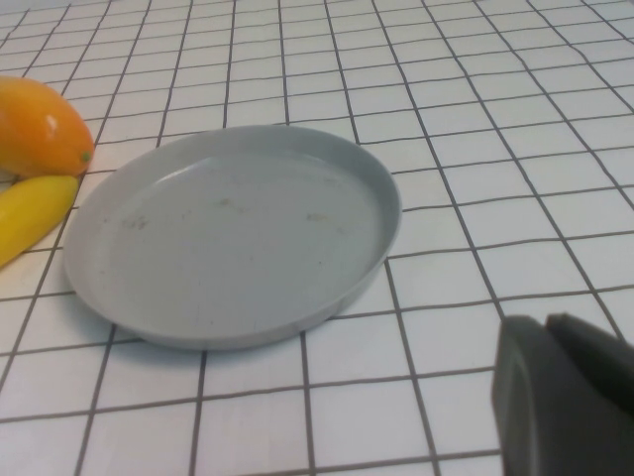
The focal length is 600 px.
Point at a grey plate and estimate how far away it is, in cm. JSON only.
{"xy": [375, 228], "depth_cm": 34.8}
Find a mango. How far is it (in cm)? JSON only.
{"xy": [39, 124], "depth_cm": 38.3}
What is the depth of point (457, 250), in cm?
33.6
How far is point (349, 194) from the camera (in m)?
0.375
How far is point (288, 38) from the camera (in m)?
0.561
